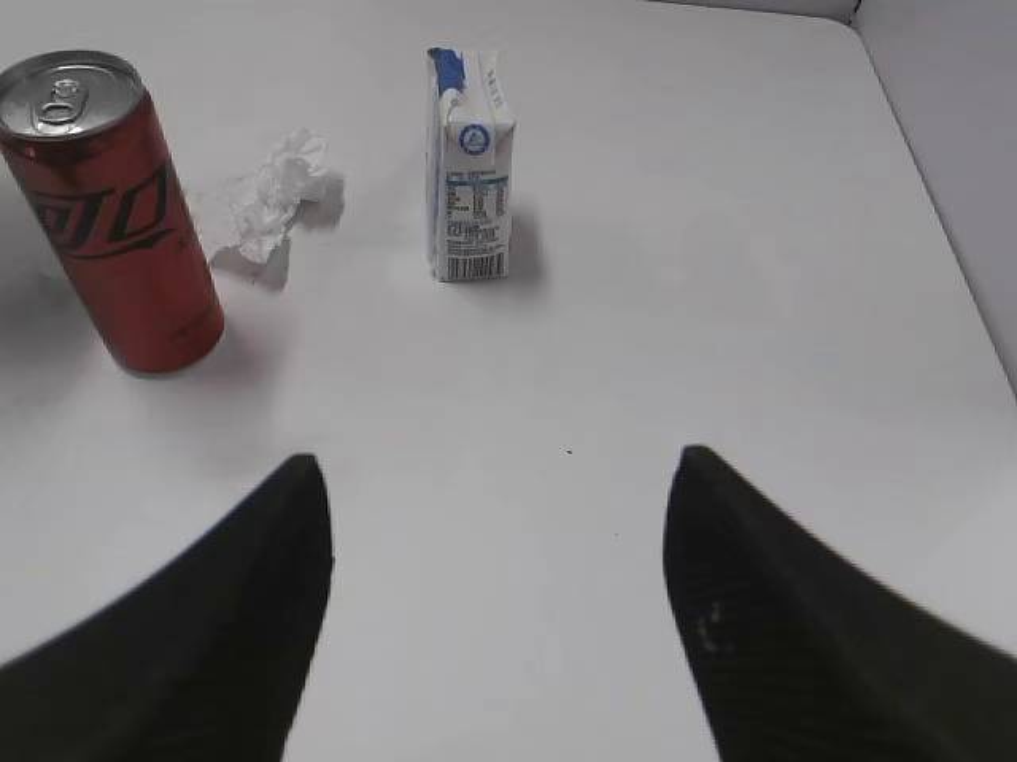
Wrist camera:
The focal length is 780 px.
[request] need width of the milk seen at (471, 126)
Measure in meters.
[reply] The width across the milk seen at (471, 126) works out to 0.041 m.
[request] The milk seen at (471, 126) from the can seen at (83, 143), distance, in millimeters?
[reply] The can seen at (83, 143) lies at a distance from the milk seen at (471, 126) of about 155 mm.
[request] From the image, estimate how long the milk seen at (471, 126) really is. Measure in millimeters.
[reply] Taking its longest dimension, the milk seen at (471, 126) measures about 116 mm.
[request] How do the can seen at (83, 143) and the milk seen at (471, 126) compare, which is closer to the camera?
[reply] Of the can seen at (83, 143) and the milk seen at (471, 126), nearest the camera position is the can.
